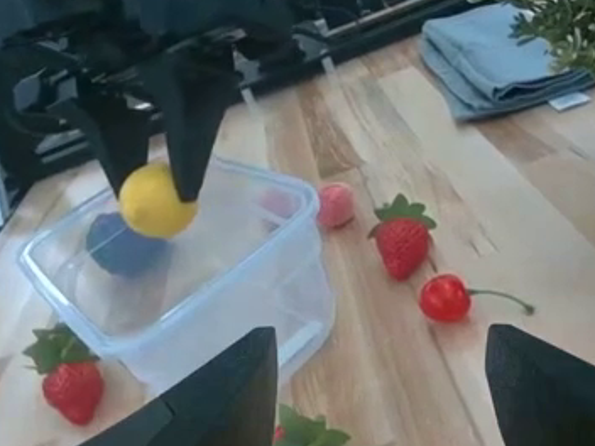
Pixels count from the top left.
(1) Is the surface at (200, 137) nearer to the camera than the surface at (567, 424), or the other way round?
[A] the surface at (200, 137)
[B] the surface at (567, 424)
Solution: [B]
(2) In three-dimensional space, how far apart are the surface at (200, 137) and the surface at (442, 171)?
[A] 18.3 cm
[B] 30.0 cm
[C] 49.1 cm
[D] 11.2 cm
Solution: [A]
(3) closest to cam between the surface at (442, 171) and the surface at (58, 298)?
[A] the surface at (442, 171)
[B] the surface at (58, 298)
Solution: [B]
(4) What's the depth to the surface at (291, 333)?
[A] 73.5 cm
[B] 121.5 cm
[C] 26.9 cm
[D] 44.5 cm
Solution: [C]
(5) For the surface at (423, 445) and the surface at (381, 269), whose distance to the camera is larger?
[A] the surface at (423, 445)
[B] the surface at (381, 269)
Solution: [B]
